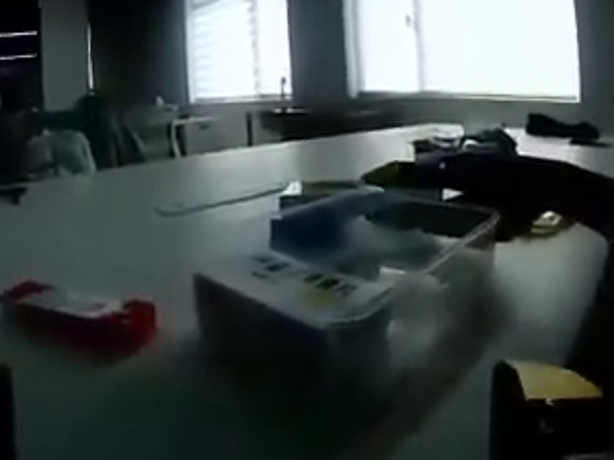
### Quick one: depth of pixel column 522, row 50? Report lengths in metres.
~2.148 metres

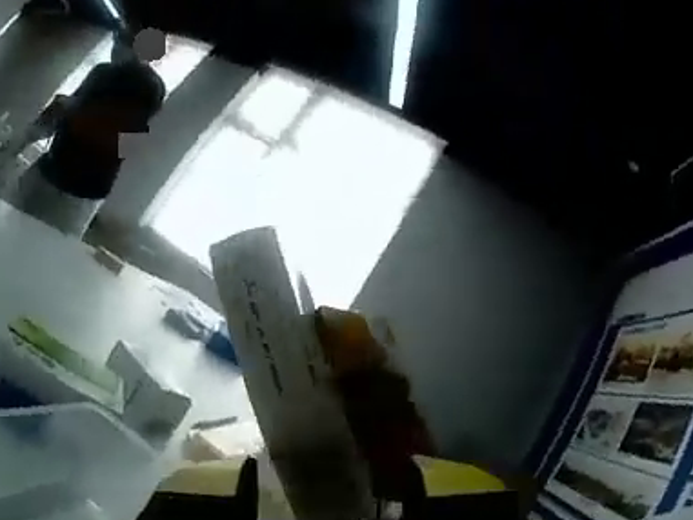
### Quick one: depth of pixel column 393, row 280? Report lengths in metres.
~2.425 metres

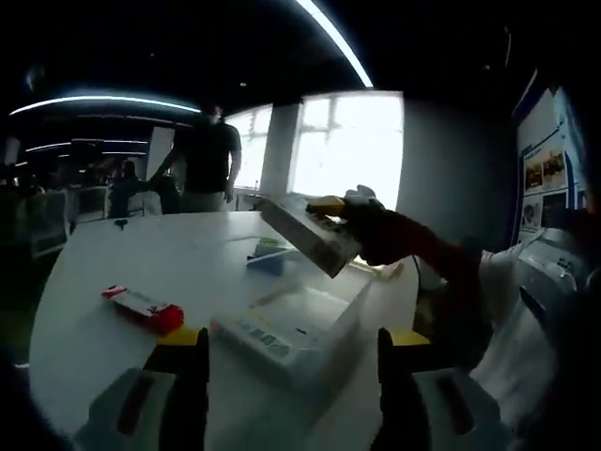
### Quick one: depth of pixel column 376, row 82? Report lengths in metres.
~2.066 metres

